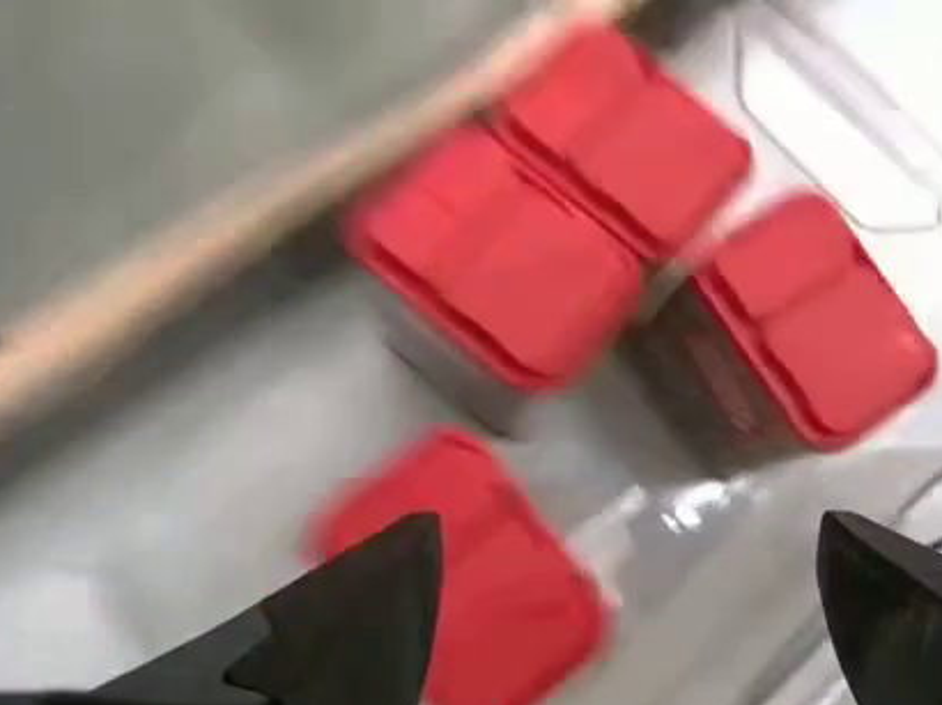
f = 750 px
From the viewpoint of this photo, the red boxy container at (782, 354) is 0.188 meters away.
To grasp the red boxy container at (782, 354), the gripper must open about 0.059 meters.
